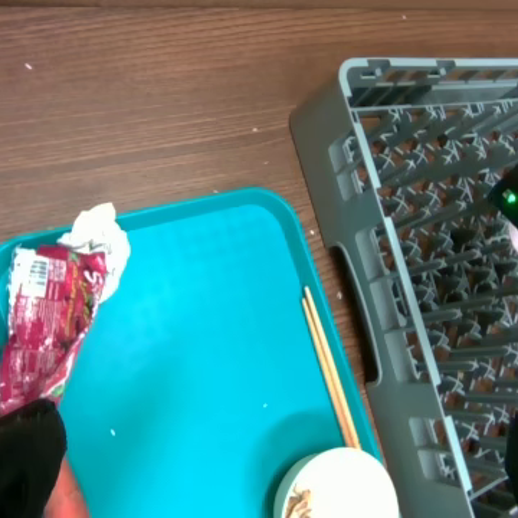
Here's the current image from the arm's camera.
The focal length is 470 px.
Query: Where would you grab the red wrapper, its left or right side, to pull it in toward the middle of the image?
Result: right
Query: Which direction, right or left, do you sweep the red wrapper to get it farther from the gripper, as the camera sees it?
Result: left
